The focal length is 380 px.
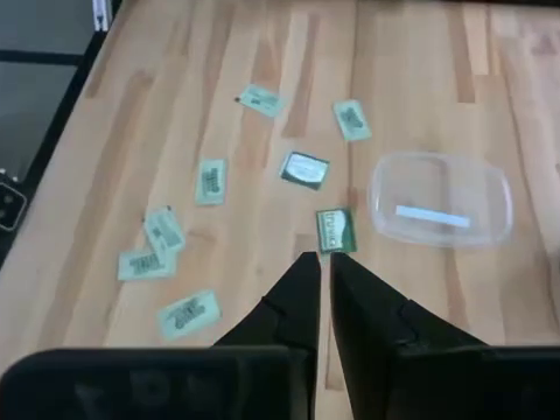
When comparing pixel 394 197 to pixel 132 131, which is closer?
pixel 394 197

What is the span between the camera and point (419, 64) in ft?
1.735

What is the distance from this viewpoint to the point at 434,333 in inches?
2.47

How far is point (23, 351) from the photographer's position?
38.7cm

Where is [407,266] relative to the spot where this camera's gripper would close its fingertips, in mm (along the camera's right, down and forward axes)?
(123, 42, 295)

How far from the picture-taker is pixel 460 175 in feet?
1.473

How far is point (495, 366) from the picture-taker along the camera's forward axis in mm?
36

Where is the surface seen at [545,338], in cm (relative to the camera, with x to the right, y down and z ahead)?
(26.4, 12.8, 36.5)

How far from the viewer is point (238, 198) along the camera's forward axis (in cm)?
45.1

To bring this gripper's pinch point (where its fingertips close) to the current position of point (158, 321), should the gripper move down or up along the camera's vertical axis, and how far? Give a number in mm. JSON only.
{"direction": "down", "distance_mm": 95}

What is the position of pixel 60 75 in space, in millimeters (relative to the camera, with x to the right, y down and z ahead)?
(-1062, -652, 1865)

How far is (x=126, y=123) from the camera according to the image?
1.667ft

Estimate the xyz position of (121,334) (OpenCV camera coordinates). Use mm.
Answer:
(-160, 126, 390)

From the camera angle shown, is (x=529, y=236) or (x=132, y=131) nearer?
(x=529, y=236)

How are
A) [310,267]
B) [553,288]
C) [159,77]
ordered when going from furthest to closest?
[159,77] → [553,288] → [310,267]

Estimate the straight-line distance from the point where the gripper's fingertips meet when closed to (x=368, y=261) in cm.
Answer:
31.3

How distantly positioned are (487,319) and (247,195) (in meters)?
0.289

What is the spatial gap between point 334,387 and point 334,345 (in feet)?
0.125

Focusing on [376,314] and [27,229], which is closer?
[376,314]

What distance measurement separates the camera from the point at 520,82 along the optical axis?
506 millimetres

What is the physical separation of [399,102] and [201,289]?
13.65 inches

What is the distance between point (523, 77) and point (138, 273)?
21.99 inches

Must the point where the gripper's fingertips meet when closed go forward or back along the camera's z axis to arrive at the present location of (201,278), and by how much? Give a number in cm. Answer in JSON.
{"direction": "forward", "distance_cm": 30.3}

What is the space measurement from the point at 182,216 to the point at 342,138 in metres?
0.218

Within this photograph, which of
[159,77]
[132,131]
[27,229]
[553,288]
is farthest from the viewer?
[159,77]

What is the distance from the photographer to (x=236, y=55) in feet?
1.814

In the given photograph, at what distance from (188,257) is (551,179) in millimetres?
435
